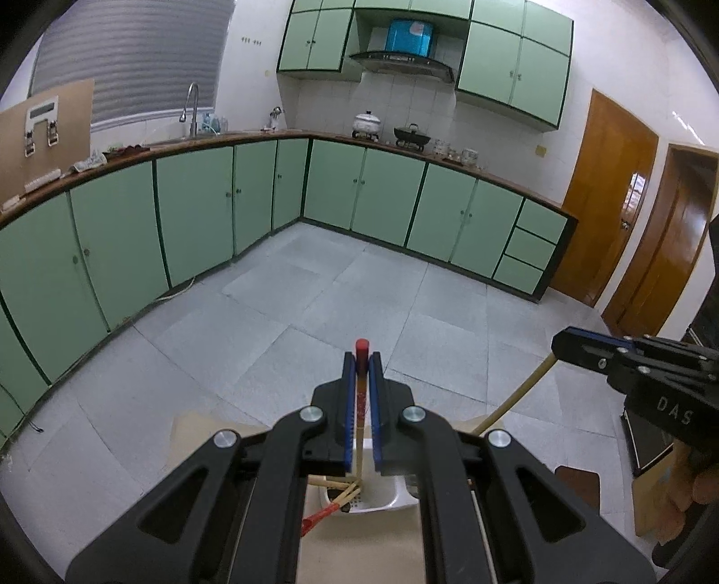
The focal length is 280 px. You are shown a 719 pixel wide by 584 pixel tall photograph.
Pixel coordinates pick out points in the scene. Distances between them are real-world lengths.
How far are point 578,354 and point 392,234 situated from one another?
6.767 feet

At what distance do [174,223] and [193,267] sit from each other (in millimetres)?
301

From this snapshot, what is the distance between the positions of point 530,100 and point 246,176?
196.0 cm

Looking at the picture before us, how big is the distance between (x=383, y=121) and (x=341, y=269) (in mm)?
1462

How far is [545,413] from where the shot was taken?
1052 mm

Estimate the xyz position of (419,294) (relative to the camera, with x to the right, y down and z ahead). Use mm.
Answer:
(362, 0, 1702)

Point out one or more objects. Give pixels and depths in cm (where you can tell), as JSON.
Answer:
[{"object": "white perforated holder", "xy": [387, 499], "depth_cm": 22.5}, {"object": "grey tiled floor", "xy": [315, 292], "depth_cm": 153.0}, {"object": "red-topped chopstick", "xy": [362, 349]}]

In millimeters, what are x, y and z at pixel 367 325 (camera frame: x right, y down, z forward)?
(32, 154, 1386)

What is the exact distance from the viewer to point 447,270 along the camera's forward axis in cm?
207.0

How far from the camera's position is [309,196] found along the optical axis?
2.188 meters

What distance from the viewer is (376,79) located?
1.925 m

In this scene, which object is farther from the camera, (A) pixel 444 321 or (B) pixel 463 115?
(B) pixel 463 115

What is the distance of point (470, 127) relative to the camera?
1892 mm

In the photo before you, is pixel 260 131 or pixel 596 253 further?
pixel 596 253

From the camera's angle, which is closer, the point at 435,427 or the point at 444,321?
the point at 435,427

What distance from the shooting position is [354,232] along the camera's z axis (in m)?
2.222

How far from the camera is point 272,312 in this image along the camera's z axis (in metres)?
1.333

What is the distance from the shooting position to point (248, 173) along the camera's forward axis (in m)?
1.448
